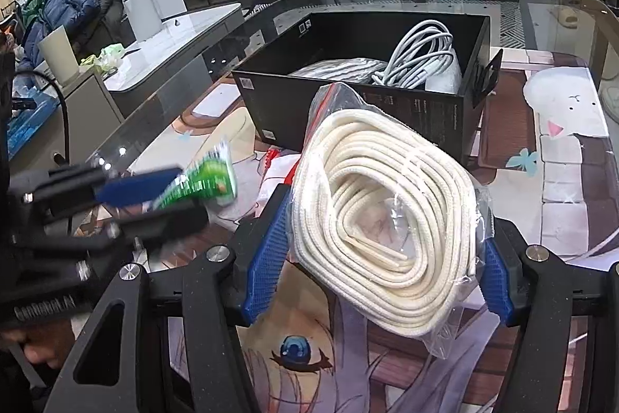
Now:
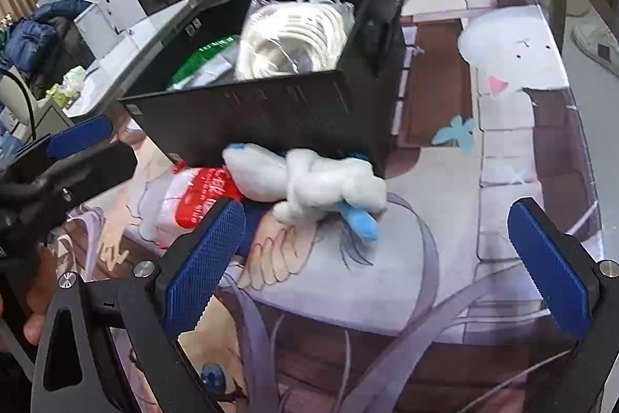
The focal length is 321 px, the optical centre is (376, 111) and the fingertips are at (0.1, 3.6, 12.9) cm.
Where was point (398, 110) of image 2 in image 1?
[477, 138]
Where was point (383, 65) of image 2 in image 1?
[480, 99]
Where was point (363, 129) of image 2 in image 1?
[461, 146]
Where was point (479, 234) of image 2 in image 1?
[542, 236]
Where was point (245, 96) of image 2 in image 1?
[372, 97]
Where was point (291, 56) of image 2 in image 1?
[406, 75]
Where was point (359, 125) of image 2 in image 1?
[460, 142]
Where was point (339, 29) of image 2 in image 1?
[452, 60]
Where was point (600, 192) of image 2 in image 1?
out of view
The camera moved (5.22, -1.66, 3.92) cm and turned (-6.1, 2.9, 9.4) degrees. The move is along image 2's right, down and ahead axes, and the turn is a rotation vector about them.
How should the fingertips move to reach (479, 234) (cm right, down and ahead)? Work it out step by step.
Same point in image 1: (542, 236)
Lens distortion: too large to triangulate
Estimated depth ≈ 13.6 cm
Right of the camera ≈ 4.8 cm
Down from the camera ≈ 5.7 cm
From the fingertips = (right, down, depth) - fingertips = (4.8, 5.7, 13.6) - (0.1, 3.6, 12.9) = (4.7, 2.1, 0.7) cm
Would the fingertips close on that exact spot? no
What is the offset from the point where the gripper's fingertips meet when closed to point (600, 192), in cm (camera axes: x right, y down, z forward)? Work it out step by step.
Same point in image 1: out of view, so can't triangulate
Estimated depth ≈ 13.0 cm
Right of the camera ≈ 11.3 cm
Down from the camera ≈ 4.1 cm
From the fingertips = (right, down, depth) - fingertips = (11.3, 4.1, 13.0) - (0.1, 3.6, 12.9) = (11.2, 0.5, 0.1) cm
Would the fingertips close on that exact spot? no
